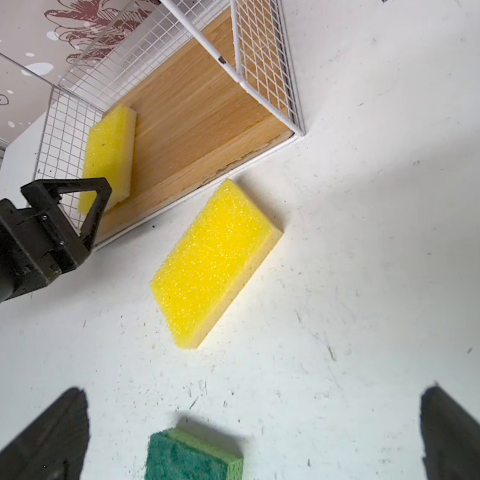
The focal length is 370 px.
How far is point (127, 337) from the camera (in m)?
0.351
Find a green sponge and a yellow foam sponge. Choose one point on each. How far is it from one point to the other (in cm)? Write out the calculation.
Green sponge: at (192, 475), depth ≈ 23.4 cm
Yellow foam sponge: at (228, 241), depth ≈ 28.0 cm
Offset in the image plane ≈ 13.7 cm
Depth offset = 28.0 − 23.4 = 4.6 cm
Distance = √(offset in the image plane² + depth offset²) = √(13.7² + 4.6²) = 14.5 cm
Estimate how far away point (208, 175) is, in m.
0.328
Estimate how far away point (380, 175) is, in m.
0.242
